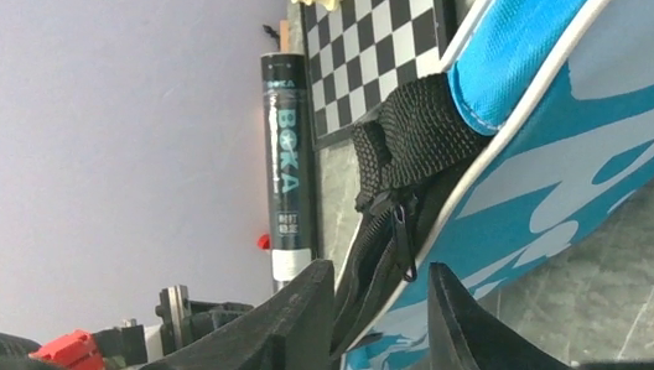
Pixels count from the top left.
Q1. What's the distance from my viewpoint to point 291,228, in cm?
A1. 77.0

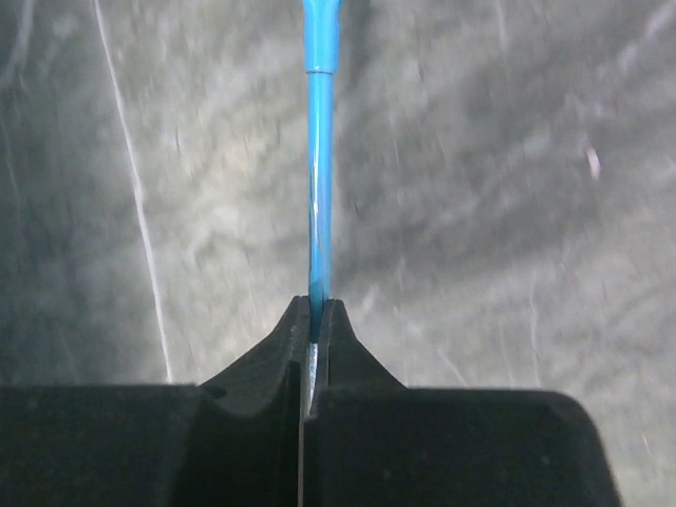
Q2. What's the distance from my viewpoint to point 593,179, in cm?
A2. 15.0

